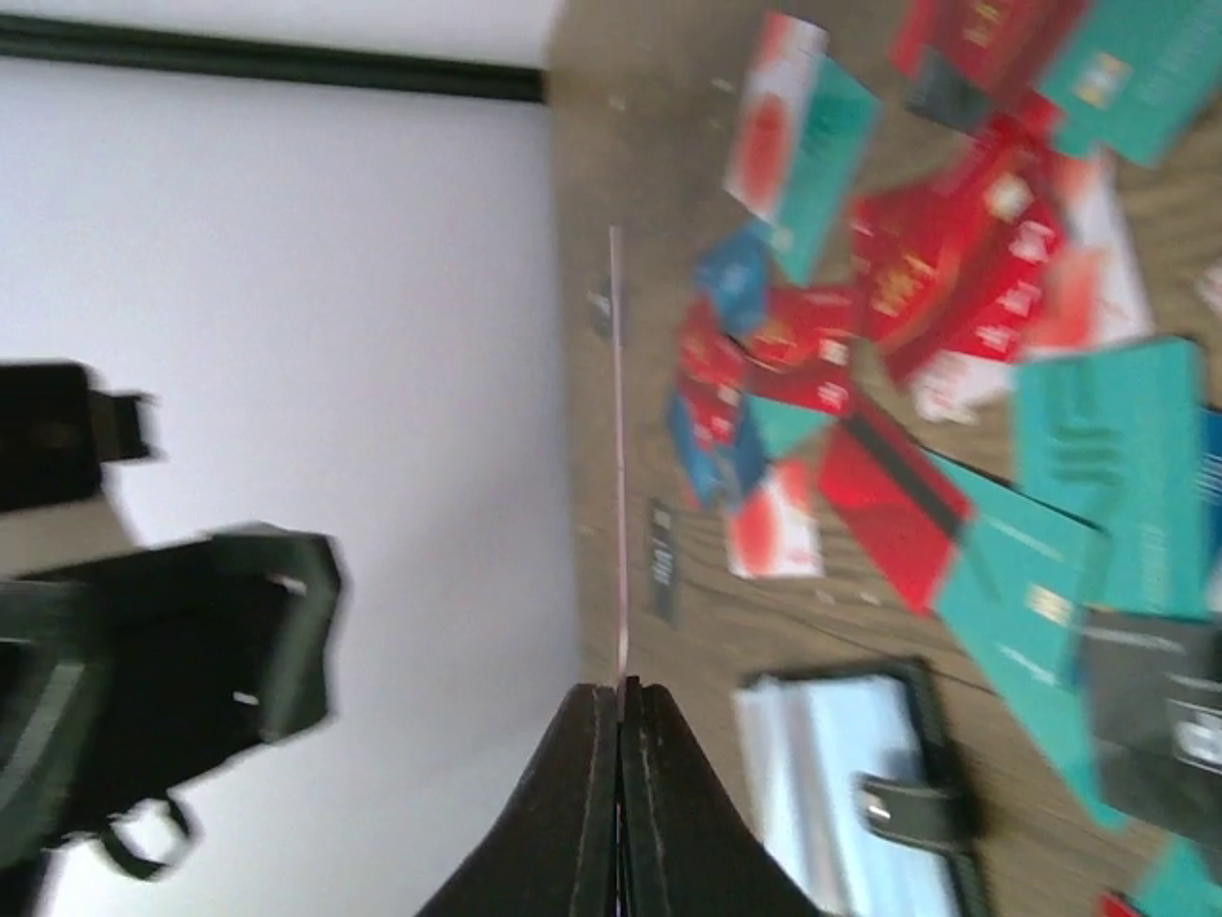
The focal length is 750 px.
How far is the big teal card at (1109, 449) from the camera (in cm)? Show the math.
Real size ≈ 6.9 cm
Edges: (1106, 352), (1114, 608)
Size in the image = √((1114 - 1106)² + (608 - 352)²) = 256 px
Depth = focal length · real size / size in the image = 750 · 6.9 / 256 = 20.2 cm
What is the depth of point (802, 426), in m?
0.345
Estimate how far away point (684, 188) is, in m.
0.459
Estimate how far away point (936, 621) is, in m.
0.269
